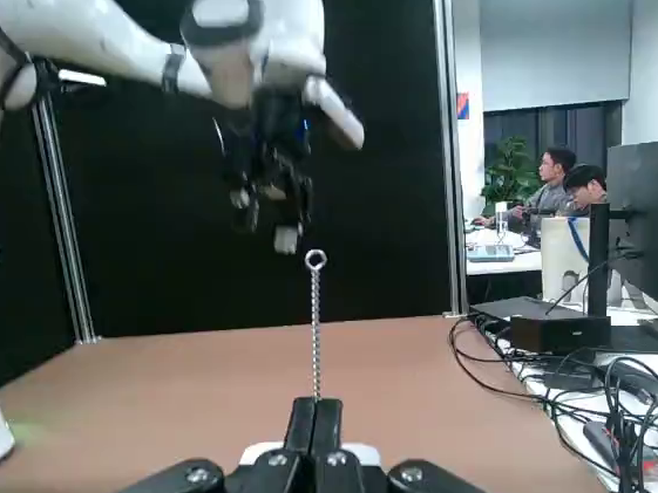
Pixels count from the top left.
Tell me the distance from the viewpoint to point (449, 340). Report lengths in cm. 112.5 centimeters or so.
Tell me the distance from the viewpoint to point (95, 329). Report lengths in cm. 140.0 centimeters or so.
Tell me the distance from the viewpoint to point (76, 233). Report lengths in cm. 135.6 centimeters or so.
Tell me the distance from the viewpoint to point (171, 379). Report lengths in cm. 104.2 centimeters or so.
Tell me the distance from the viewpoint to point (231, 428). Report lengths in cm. 79.7 centimeters or so.
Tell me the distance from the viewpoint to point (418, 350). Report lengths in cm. 107.6 centimeters or so.
